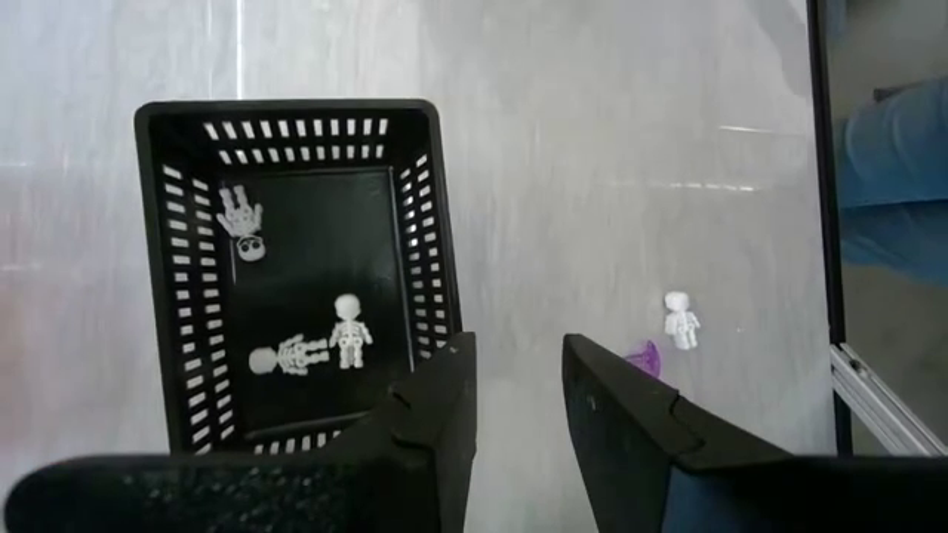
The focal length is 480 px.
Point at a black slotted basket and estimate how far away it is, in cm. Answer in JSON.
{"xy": [334, 160], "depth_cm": 22.9}
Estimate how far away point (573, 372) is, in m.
0.095
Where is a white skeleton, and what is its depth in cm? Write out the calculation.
Pixel: (350, 332)
Opposite edges: (351, 295), (351, 364)
Size in the image = 364 - 295 = 69 px
True size ≈ 3.3 cm
Distance = focal length * true size / size in the image = 480 * 3.3 / 69 = 23.0 cm
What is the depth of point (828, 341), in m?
0.331
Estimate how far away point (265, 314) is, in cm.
22.4
